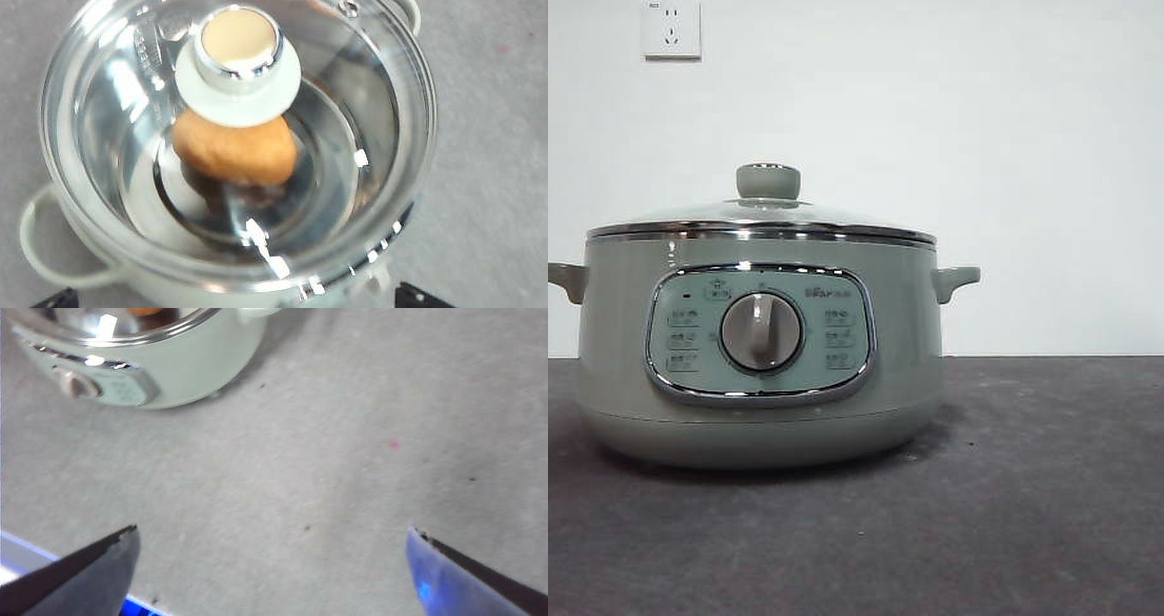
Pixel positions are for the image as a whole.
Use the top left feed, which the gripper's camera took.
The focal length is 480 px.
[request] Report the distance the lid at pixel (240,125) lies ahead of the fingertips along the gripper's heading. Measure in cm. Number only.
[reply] 15.1
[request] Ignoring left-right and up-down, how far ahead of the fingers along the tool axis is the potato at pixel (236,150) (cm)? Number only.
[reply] 19.0
